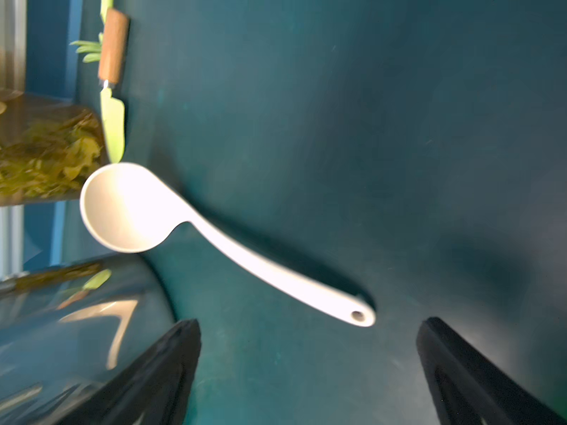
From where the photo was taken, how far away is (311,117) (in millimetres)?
162

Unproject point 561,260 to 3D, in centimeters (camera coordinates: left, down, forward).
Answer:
(-11.9, 2.0, 9.2)

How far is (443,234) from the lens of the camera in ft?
0.390

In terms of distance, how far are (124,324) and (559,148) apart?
353 mm

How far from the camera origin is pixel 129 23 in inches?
12.48

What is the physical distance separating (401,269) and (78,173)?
471mm

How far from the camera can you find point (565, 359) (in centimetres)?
9.5

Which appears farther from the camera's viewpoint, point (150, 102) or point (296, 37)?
point (150, 102)

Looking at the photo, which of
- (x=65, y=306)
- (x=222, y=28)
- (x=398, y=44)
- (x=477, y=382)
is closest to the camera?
(x=477, y=382)

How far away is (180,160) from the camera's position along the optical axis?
0.266 metres

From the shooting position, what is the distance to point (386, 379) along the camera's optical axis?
0.145 meters

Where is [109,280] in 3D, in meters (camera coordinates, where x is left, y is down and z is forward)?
(0.189, 0.069, 0.284)

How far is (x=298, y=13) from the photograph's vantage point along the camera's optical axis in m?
0.161

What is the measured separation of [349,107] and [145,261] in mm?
313

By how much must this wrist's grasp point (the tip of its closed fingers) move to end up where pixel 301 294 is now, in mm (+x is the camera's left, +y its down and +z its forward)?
(-4, 6, 69)

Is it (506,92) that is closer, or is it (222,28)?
(506,92)

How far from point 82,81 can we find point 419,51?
54.7 centimetres

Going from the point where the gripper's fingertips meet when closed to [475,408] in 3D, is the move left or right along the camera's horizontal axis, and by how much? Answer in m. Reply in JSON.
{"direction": "right", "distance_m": 0.046}

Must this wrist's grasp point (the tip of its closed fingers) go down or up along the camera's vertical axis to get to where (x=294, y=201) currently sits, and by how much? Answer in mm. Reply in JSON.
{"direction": "up", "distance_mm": 54}

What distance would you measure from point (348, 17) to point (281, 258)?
15.9 centimetres

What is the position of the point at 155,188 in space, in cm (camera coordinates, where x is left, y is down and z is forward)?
(13.1, -2.4, 25.8)

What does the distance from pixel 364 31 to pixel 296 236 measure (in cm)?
13.1

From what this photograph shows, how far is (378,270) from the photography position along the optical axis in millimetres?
142

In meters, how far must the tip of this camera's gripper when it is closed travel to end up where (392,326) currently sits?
0.073

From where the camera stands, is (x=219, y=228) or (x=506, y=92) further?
(x=219, y=228)

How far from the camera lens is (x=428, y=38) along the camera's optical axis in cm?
11.5

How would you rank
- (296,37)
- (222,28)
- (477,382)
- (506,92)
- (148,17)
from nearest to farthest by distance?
(477,382)
(506,92)
(296,37)
(222,28)
(148,17)
